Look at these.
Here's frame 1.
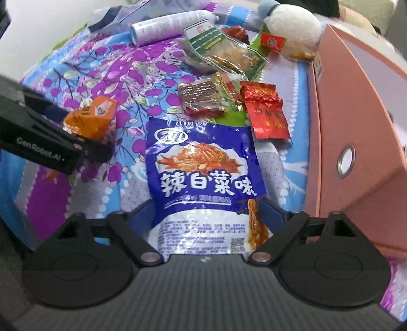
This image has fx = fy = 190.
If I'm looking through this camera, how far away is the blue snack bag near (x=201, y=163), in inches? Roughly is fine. 7 inches.
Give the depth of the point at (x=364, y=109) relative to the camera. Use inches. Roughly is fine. 4 inches.
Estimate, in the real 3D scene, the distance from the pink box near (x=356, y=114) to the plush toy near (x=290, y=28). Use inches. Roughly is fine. 13 inches.
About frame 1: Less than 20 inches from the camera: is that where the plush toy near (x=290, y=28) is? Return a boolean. True
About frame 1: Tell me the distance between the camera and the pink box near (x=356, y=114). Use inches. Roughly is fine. 4 inches.
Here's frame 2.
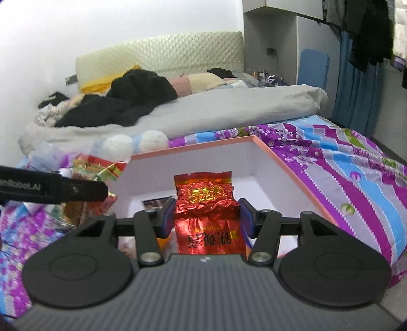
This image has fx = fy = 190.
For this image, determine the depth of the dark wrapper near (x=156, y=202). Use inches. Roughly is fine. 14 inches.
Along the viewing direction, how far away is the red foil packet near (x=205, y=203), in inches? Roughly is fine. 5 inches.
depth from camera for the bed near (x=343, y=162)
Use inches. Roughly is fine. 19 inches.
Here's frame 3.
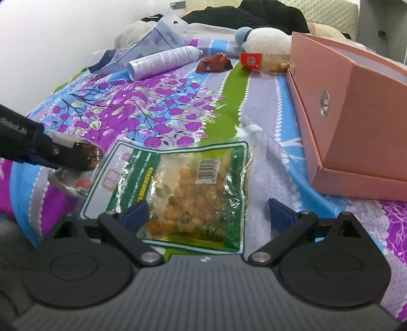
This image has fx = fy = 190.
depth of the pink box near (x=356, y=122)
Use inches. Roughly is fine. 4 inches.
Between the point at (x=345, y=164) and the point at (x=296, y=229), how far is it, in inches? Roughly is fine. 4 inches.
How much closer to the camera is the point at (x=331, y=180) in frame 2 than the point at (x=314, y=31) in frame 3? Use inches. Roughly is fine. 16 inches.
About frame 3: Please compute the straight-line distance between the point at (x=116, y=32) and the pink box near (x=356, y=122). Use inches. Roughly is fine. 73 inches.
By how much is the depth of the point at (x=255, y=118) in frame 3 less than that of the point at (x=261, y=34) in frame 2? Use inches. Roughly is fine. 59 inches.
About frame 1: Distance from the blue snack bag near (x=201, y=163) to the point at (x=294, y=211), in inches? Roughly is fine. 4 inches.
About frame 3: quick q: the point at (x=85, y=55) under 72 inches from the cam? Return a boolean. True
